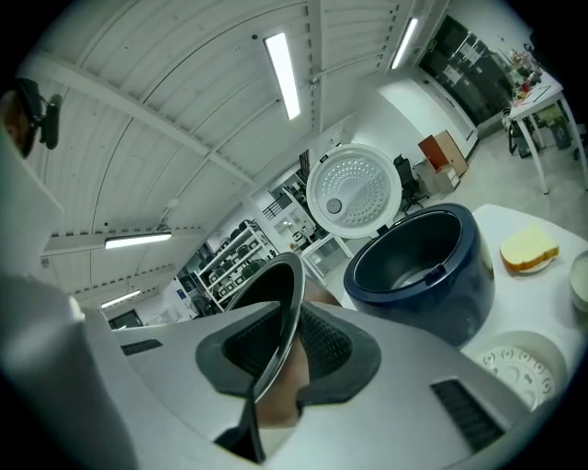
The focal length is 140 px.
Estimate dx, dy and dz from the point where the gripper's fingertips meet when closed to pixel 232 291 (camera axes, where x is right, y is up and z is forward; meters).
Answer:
(-1.399, -1.359, 2.941)

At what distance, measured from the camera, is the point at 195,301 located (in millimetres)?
4957

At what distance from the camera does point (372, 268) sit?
1.004ft

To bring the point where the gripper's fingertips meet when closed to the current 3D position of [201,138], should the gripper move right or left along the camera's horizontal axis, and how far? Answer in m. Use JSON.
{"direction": "left", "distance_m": 1.203}

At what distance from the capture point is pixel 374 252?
1.046 ft

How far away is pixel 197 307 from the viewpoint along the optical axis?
15.816 ft

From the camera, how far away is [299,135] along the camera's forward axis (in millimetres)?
2813

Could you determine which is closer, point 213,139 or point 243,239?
point 213,139

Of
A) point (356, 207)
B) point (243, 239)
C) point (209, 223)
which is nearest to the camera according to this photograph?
point (356, 207)

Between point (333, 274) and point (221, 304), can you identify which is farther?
point (221, 304)

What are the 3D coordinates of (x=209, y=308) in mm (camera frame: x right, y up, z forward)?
(-2062, -1908, 2922)

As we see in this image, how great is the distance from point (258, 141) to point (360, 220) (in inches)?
104.65

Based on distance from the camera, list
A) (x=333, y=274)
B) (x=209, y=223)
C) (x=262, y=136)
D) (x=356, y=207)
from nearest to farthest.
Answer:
(x=356, y=207)
(x=262, y=136)
(x=333, y=274)
(x=209, y=223)

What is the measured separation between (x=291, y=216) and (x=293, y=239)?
88.2 centimetres

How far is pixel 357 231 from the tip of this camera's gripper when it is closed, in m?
0.34

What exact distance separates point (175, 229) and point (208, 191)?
1.25m

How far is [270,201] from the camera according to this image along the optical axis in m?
5.37

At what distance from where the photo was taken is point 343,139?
153.59 inches

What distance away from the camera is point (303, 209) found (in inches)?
202.16

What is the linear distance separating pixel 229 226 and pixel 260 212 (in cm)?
202.7

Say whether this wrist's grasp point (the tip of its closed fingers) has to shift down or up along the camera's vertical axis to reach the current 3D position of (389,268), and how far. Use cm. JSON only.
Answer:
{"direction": "down", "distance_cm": 4.0}

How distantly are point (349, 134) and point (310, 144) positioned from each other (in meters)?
1.63

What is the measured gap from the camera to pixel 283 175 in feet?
16.74

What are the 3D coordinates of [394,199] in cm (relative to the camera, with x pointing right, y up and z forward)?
(28.1, 9.0, 32.2)

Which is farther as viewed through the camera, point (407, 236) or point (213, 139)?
point (213, 139)

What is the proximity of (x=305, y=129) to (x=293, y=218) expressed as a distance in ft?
10.09

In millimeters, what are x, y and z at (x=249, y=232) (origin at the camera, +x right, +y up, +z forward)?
(-906, 2, 2917)
